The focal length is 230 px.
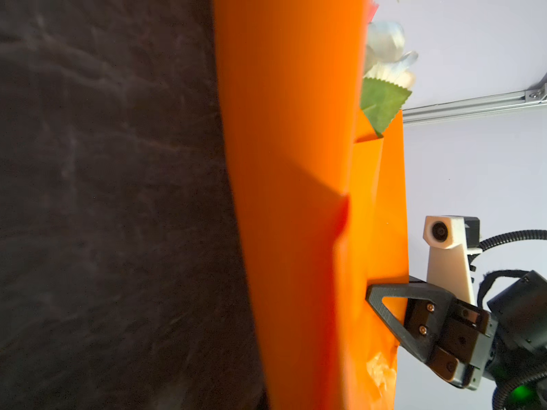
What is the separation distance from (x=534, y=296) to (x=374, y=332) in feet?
0.543

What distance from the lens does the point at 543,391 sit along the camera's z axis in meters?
0.200

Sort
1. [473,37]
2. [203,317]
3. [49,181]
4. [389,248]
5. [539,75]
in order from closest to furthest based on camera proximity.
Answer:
[49,181] < [203,317] < [389,248] < [473,37] < [539,75]

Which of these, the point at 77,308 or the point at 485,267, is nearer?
the point at 77,308

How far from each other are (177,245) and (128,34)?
0.073 meters

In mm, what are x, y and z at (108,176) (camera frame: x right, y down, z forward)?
(-53, -9, 80)

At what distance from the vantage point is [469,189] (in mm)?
571

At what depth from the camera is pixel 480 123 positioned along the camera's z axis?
56.7cm

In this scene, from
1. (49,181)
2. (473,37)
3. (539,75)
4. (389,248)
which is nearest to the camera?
(49,181)

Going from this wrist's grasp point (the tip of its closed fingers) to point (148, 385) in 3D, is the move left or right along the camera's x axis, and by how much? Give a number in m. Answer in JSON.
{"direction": "left", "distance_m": 0.043}

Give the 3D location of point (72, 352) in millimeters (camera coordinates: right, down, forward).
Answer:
(-58, 40, 74)

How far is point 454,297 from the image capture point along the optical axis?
0.209m

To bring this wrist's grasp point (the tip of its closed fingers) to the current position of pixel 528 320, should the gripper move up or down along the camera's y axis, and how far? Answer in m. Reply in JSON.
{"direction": "down", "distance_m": 0.056}

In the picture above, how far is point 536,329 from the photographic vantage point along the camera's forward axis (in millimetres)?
199

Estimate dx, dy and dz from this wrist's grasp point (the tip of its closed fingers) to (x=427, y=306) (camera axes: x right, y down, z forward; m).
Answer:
(0.141, 0.042, 0.117)

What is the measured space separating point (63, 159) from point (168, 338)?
0.232ft

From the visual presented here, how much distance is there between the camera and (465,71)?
476 mm

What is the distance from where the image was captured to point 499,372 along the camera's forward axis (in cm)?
21.8

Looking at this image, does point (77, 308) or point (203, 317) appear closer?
point (77, 308)

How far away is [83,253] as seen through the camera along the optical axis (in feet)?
0.248

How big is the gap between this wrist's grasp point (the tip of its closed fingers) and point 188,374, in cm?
5.1

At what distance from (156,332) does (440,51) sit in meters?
0.607

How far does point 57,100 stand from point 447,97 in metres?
0.767

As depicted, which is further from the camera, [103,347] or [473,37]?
[473,37]

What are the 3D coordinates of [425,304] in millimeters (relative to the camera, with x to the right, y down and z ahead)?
(148, 90, 212)

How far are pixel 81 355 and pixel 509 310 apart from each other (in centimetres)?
33.6

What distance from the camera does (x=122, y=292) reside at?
8.5 cm
